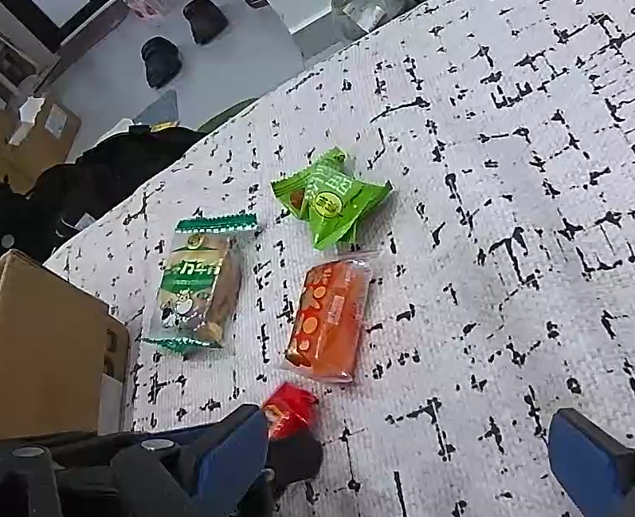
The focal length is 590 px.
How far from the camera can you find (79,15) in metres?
2.893

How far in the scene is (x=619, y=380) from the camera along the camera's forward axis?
0.547 feet

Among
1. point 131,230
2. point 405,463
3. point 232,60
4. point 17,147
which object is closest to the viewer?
point 405,463

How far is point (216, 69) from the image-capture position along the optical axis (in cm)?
162.4

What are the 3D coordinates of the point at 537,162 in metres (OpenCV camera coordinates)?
(0.096, -0.043, 0.247)

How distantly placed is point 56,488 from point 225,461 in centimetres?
4.3

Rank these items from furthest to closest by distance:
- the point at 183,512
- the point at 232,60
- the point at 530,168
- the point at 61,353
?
the point at 232,60, the point at 61,353, the point at 530,168, the point at 183,512

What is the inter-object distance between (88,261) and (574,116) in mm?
366

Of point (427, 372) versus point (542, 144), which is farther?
point (542, 144)

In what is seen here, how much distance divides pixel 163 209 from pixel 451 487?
28.6 centimetres

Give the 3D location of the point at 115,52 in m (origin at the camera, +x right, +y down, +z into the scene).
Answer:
(-0.877, -0.865, 2.327)

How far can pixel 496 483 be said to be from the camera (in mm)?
191

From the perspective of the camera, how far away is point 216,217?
1.111 feet

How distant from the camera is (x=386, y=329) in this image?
251 millimetres

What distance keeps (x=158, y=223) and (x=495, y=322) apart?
0.269 meters

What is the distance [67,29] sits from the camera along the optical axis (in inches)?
115.83

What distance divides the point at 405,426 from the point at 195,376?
0.443 ft

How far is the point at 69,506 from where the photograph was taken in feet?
0.270

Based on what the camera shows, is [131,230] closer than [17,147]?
Yes

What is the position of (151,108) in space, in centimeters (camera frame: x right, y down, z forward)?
(-51.0, -45.0, 171.9)

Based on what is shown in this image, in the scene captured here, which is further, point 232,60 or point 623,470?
point 232,60

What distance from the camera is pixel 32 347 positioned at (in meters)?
0.293

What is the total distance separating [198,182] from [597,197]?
271 mm
